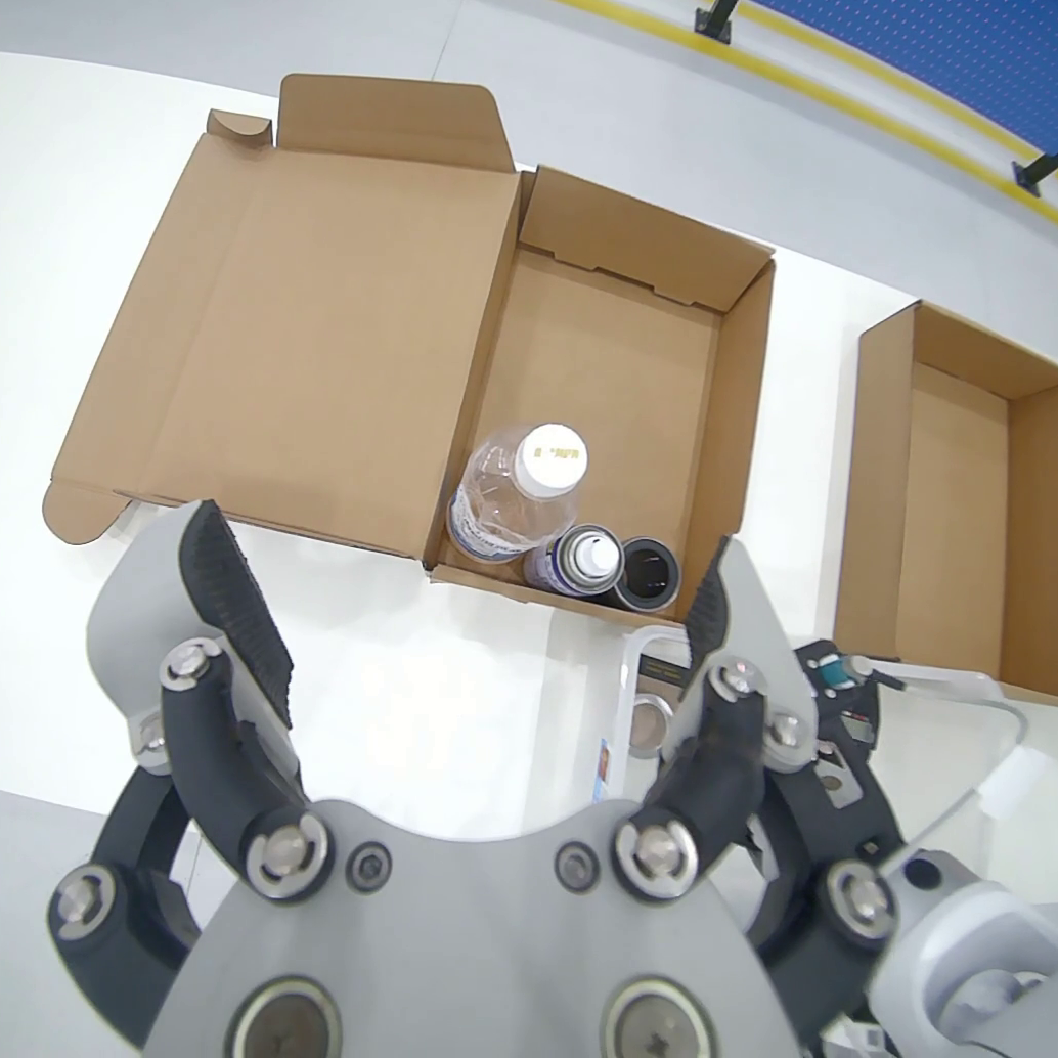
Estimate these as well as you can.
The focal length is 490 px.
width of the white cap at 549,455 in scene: 1.2 inches
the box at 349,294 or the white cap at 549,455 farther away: the box
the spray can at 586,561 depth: 11.7 inches
